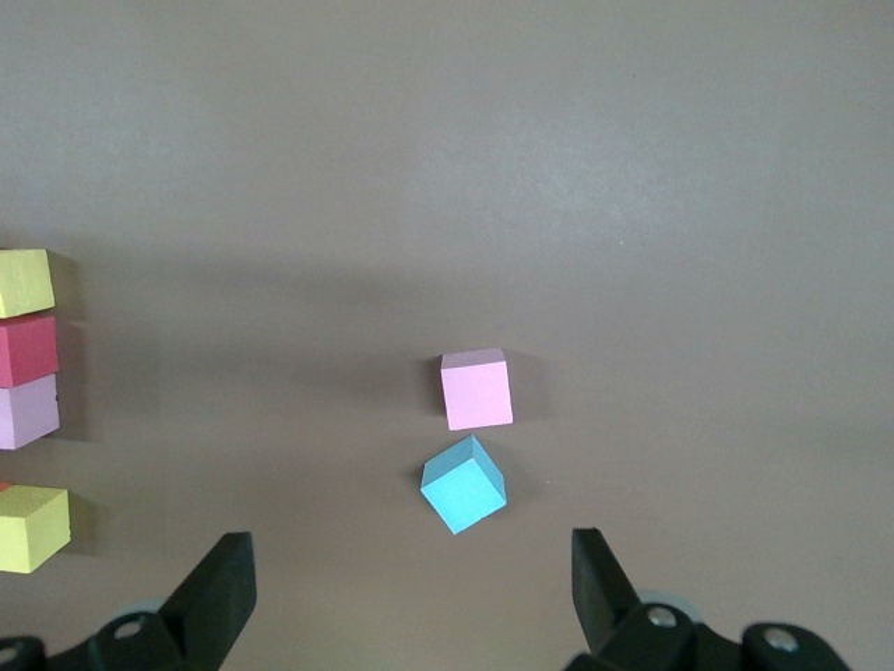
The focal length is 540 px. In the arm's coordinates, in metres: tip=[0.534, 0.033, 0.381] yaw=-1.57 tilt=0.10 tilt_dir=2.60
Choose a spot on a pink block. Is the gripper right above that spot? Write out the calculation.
Pink block: pixel (472, 376)
Where the gripper would land: (455, 320)
Error right in the picture ≈ 0.018 m
Error up in the picture ≈ -0.041 m
Picture right, in the arm's axes = (cos(yaw), sin(yaw)) = (cos(-1.57), sin(-1.57)) = (0.001, -1.000)
Picture up, in the arm's axes = (-sin(yaw), cos(yaw)) = (1.000, 0.001)
Move = error right × picture right + error up × picture up = 0.018 × (0.001, -1.000) + (-0.041) × (1.000, 0.001) = (-0.041, -0.018) m
Target = tip + move = (0.534, 0.033) + (-0.041, -0.018) = (0.493, 0.015) m
Length of the move = √((-0.041)² + (-0.018)²) = 0.045 m
Lined up (within 0.02 m)? 0.045 ≥ 0.02, so no
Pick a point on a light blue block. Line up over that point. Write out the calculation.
Light blue block: pixel (464, 488)
Where the gripper would land: (455, 320)
Error right in the picture ≈ 0.009 m
Error up in the picture ≈ -0.153 m
Picture right, in the arm's axes = (cos(yaw), sin(yaw)) = (cos(-1.57), sin(-1.57)) = (0.001, -1.000)
Picture up, in the arm's axes = (-sin(yaw), cos(yaw)) = (1.000, 0.001)
Move = error right × picture right + error up × picture up = 0.009 × (0.001, -1.000) + (-0.153) × (1.000, 0.001) = (-0.153, -0.009) m
Target = tip + move = (0.534, 0.033) + (-0.153, -0.009) = (0.381, 0.024) m
Length of the move = √((-0.153)² + (-0.009)²) = 0.153 m
Lined up to begin with (within 0.02 m)? 0.153 ≥ 0.02, so no
